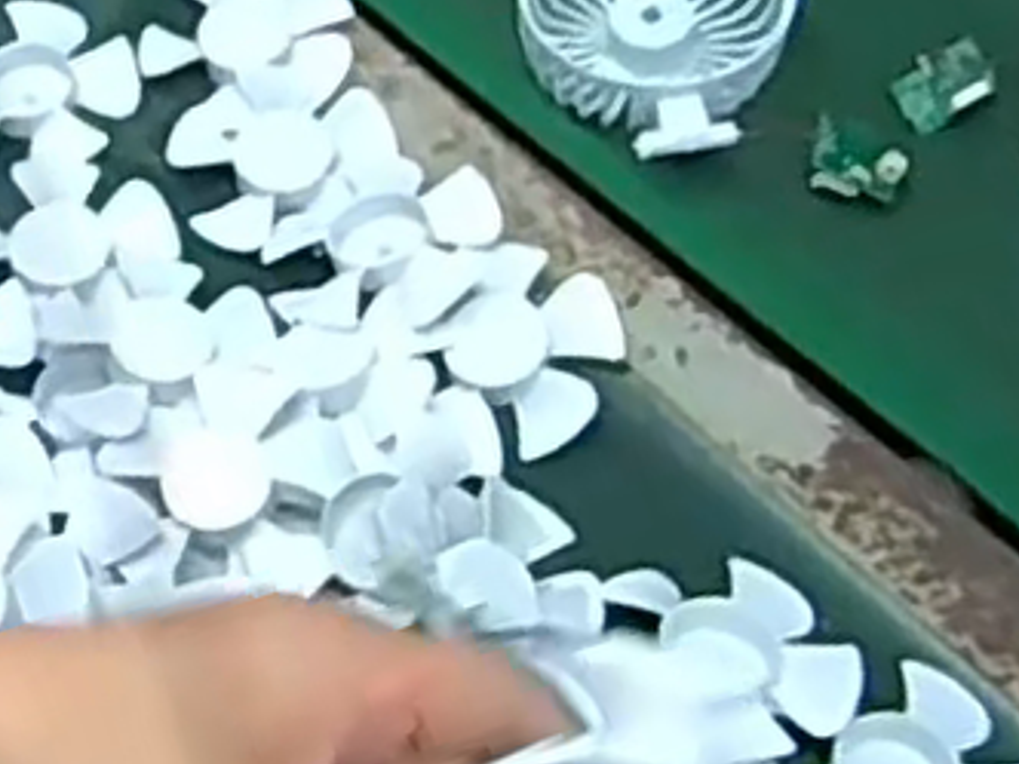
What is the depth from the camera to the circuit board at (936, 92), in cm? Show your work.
Opposite edges: (898, 114), (988, 56)
Actual span across the view ≈ 3.5 cm
Apparent span = sqrt((988 - 898)^2 + (114 - 56)^2) = 107 px
Focal length ≈ 1880 px
Distance = focal length * actual span / apparent span = 1880 * 3.5 / 107 = 61.5 cm
